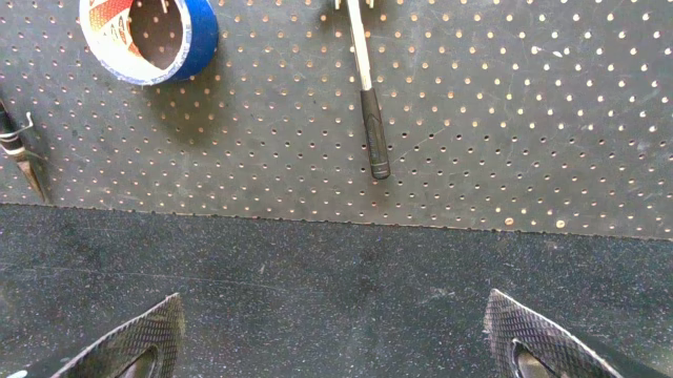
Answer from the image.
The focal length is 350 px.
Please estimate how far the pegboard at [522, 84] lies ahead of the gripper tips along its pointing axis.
9.4 inches
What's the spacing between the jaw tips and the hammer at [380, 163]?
9.2 inches
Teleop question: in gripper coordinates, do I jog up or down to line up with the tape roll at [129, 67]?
up
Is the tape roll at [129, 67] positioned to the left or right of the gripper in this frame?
left
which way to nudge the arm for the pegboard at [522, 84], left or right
right
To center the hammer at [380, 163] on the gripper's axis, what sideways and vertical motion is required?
right 1.5 inches and down 2.2 inches
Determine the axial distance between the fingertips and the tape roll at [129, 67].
9.2 inches
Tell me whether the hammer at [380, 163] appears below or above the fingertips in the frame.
above
